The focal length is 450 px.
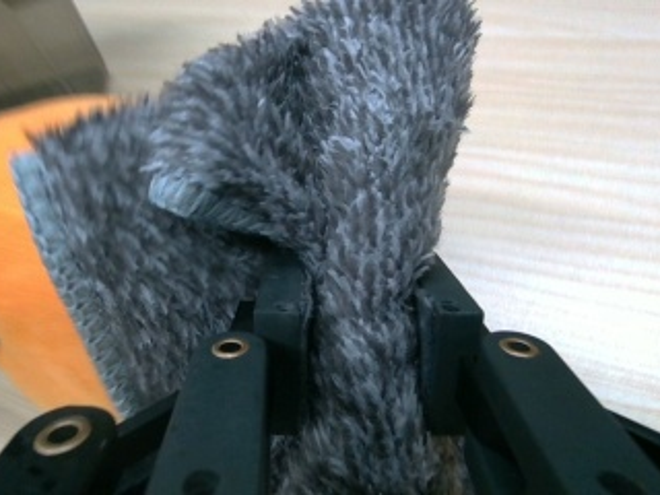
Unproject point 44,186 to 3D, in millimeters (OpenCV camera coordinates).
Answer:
(-57, -12, 86)

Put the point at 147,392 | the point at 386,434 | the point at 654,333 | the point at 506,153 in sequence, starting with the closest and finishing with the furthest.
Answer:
1. the point at 386,434
2. the point at 147,392
3. the point at 654,333
4. the point at 506,153

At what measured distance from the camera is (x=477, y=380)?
2.79 inches

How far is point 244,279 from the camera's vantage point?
0.096 meters

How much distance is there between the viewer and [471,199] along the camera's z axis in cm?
22.3

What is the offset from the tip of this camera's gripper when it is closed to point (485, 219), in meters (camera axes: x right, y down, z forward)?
(0.070, -0.022, 0.102)

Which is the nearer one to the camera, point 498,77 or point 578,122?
point 578,122

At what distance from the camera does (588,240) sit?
20.0 cm

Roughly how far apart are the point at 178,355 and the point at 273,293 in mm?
32

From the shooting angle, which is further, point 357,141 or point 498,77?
point 498,77

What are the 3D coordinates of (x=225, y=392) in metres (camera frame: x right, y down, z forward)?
(-0.014, 0.020, 0.060)

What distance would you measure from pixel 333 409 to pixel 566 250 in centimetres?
16.0

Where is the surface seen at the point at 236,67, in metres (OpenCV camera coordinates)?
(-0.019, -0.036, 0.088)

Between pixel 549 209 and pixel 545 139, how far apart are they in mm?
47

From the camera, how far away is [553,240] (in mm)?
203

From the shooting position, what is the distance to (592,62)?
264 mm

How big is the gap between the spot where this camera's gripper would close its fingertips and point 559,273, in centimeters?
12.4

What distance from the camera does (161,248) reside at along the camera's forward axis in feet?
0.298

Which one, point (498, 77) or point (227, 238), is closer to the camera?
point (227, 238)

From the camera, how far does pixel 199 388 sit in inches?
2.39

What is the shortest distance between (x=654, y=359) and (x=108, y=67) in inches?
15.91

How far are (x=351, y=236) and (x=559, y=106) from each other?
0.219 meters

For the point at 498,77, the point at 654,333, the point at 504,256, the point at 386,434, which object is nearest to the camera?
the point at 386,434

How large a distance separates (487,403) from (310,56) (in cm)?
7.2

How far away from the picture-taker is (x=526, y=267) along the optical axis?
0.198 meters

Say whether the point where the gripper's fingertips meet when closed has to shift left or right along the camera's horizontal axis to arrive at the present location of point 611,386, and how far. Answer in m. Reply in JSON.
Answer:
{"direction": "right", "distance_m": 0.098}

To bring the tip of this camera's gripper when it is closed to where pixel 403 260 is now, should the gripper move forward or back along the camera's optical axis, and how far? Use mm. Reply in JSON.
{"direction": "back", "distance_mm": 31}
